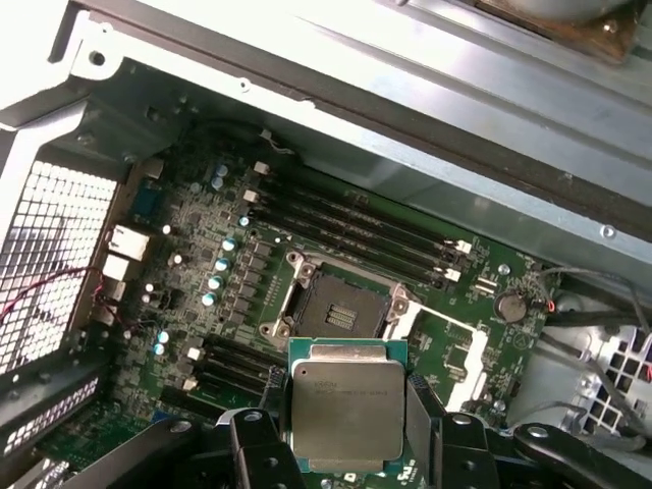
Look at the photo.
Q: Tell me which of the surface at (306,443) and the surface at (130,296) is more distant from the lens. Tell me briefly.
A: The surface at (130,296) is further.
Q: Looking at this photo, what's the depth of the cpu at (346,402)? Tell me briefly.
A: Depth: 149mm.
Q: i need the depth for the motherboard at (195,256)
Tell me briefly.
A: That's 290mm.
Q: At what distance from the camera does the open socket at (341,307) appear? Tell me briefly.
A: The open socket at (341,307) sits about 291mm away.
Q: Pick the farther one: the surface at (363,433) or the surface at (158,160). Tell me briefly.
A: The surface at (158,160) is deeper.
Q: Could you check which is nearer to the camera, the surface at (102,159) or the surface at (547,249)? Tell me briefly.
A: That would be the surface at (102,159).
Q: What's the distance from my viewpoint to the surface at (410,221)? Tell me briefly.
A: Looks like 290mm.
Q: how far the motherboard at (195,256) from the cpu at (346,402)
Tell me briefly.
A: approx 181mm
